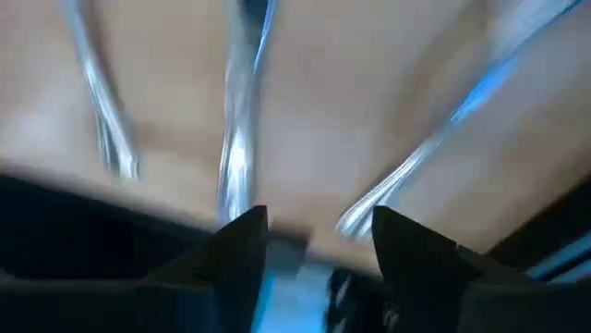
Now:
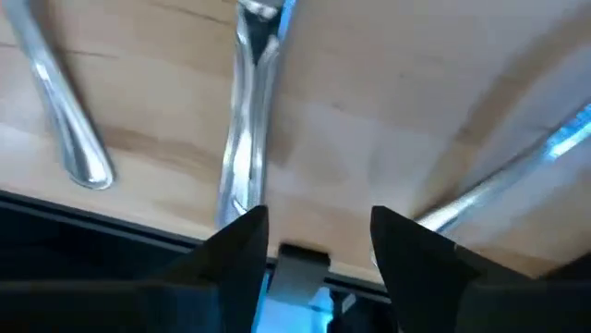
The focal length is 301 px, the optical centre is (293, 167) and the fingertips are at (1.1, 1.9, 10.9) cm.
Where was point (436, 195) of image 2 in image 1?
[380, 171]
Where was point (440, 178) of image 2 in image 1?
[383, 158]
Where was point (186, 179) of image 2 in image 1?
[194, 173]
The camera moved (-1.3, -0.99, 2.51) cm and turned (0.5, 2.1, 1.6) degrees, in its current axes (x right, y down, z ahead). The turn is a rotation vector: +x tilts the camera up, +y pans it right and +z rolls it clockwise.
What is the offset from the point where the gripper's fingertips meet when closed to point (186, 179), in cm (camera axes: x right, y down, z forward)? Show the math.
Match in image 1: (194, 173)
Lens distortion: small
With the camera's turn undone = (194, 173) rotated by (-0.5, -2.1, -1.6) degrees = (182, 179)
Disparity in x = 182 - 186 = -4 px, too small to triangulate
Estimated depth: about 13.0 cm
Right of the camera = (x - centre x) * depth / focal length = (186 - 293) * 13.0 / 301 = -4.6 cm
Down from the camera = (y - centre y) * depth / focal length = (179 - 167) * 13.0 / 301 = 0.5 cm
From the fingertips = (right, down, depth) - fingertips = (-4.6, 0.5, 13.0) - (1.1, 1.9, 10.9) = (-5.7, -1.4, 2.1) cm
Would the fingertips close on that exact spot? no
